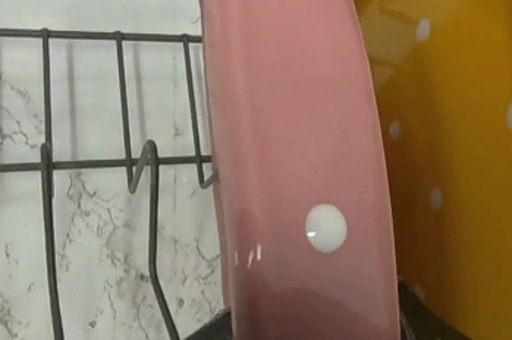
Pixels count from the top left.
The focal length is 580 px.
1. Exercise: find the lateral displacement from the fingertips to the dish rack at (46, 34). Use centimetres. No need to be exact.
13 centimetres to the left.
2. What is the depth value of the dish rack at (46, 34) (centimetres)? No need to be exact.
About 27 centimetres.
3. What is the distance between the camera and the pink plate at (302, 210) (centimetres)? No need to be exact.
About 8 centimetres.
